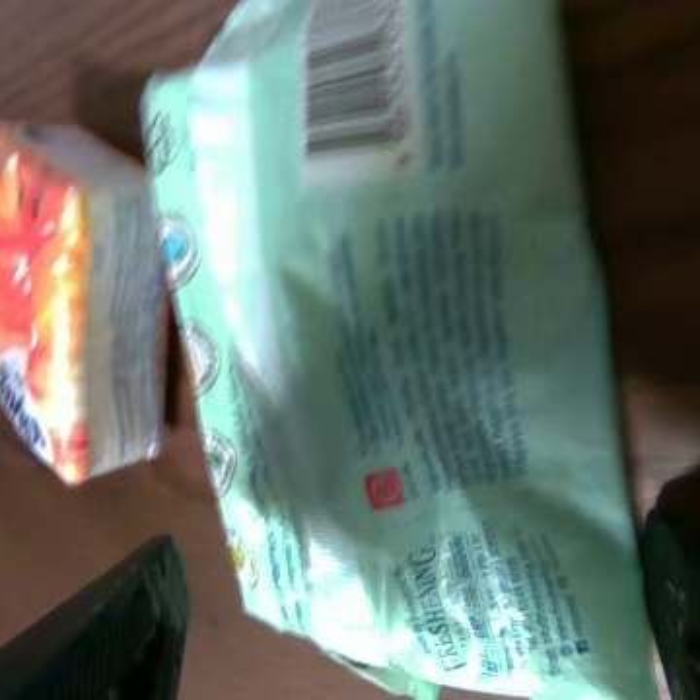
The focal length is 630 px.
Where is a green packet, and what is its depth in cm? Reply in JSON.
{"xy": [389, 284], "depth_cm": 8.6}
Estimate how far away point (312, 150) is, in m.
0.084
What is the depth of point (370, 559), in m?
0.094
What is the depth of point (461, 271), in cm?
8.5
